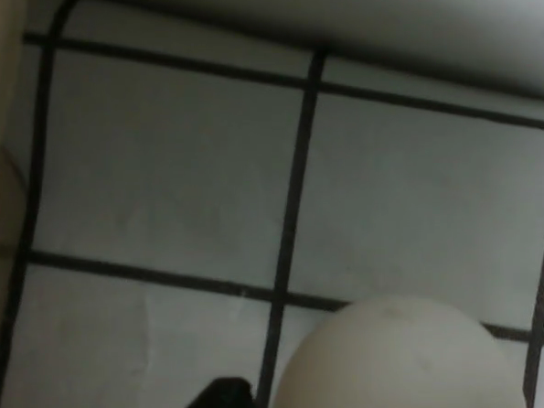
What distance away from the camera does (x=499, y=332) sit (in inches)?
5.58

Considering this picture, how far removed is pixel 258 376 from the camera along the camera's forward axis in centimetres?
14.7

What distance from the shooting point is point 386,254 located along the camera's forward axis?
0.15 m

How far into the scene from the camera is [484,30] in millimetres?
125

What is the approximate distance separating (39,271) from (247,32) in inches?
2.21

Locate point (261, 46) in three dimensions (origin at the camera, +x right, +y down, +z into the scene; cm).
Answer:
(-0.2, -2.8, 15.2)

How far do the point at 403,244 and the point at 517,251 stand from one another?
2.0 cm

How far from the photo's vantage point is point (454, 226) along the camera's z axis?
0.477 feet

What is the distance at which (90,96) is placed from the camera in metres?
0.16

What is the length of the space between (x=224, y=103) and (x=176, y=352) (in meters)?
0.04

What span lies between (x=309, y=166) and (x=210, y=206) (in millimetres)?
19

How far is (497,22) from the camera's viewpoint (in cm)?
12.0

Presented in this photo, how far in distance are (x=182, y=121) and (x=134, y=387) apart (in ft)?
0.16

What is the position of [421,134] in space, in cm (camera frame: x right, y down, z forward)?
(2.7, -1.3, 14.7)

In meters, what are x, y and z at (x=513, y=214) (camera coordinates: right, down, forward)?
(0.043, 0.002, 0.144)

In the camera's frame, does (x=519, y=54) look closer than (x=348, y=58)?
Yes

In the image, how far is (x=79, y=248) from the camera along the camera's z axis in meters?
0.15

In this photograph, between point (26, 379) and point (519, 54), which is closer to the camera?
point (519, 54)

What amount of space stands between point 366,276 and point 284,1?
0.05 m

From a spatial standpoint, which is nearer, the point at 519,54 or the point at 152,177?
the point at 519,54

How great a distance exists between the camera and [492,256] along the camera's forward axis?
0.472 feet
